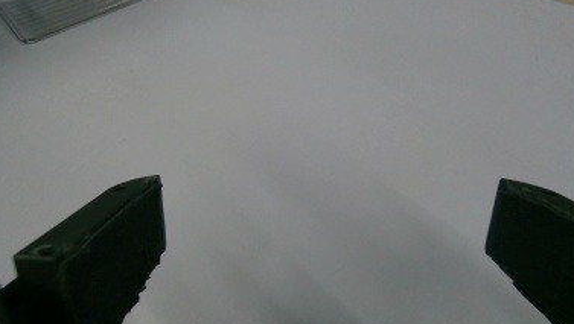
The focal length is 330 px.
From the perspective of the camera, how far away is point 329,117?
21.5cm

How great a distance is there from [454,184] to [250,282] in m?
0.119

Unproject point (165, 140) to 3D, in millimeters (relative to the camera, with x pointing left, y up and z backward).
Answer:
(77, 14, -211)

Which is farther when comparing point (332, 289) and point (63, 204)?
point (63, 204)

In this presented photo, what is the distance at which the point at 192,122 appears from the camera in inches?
8.65

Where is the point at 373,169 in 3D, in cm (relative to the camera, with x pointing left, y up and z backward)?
(-4.9, -0.4, -18.7)

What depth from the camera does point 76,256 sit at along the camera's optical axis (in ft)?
0.193

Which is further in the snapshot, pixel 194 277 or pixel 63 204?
pixel 63 204

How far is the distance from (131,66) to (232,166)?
0.139 metres

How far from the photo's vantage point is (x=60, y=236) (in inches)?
2.45

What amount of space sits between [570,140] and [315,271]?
6.74 inches

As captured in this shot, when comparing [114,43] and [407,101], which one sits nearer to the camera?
[407,101]

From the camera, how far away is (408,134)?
20.2 cm

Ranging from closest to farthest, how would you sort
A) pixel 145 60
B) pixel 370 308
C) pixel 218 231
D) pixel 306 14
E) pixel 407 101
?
pixel 370 308 < pixel 218 231 < pixel 407 101 < pixel 145 60 < pixel 306 14

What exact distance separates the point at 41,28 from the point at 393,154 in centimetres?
32.7

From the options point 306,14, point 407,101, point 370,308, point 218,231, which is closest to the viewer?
point 370,308

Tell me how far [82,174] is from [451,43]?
0.917 ft

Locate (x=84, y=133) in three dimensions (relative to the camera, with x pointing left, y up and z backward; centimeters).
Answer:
(13.3, 1.9, -21.9)

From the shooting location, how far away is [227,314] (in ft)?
0.472

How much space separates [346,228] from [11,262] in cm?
16.6

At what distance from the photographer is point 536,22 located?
0.274 m

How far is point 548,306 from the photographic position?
0.238 ft

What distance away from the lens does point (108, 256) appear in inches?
2.63
